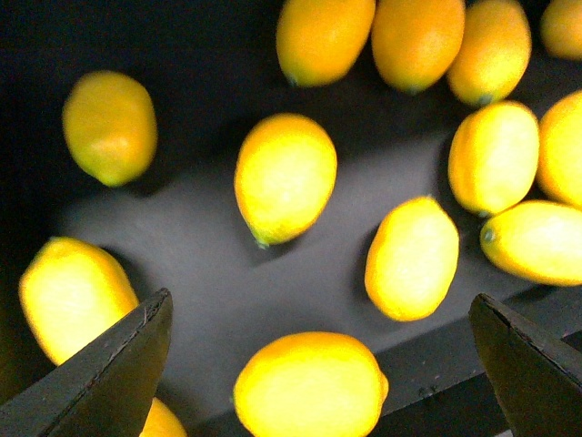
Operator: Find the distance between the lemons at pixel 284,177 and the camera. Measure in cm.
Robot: ~20.4cm
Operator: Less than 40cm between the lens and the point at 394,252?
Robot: yes
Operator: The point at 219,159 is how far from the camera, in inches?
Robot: ~10.5in
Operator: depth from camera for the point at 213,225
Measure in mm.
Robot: ~254mm
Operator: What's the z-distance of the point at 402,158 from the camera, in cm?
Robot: ~27.5cm
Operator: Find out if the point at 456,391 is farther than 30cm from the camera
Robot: no
